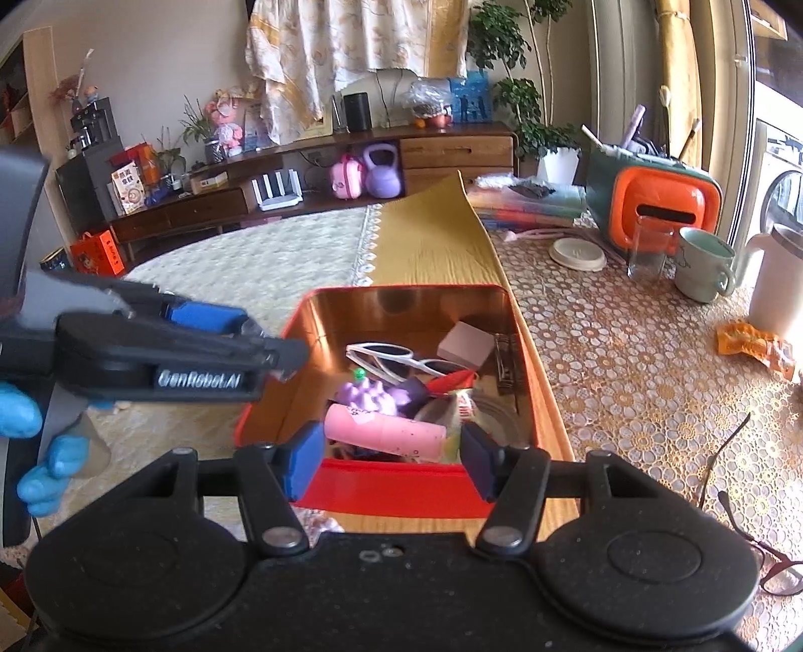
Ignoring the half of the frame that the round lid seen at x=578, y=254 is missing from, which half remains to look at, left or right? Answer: right
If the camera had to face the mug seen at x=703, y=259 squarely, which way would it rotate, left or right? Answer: right
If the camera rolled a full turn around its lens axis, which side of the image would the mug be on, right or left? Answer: right
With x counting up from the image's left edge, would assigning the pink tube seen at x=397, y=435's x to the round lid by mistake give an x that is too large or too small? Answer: too small
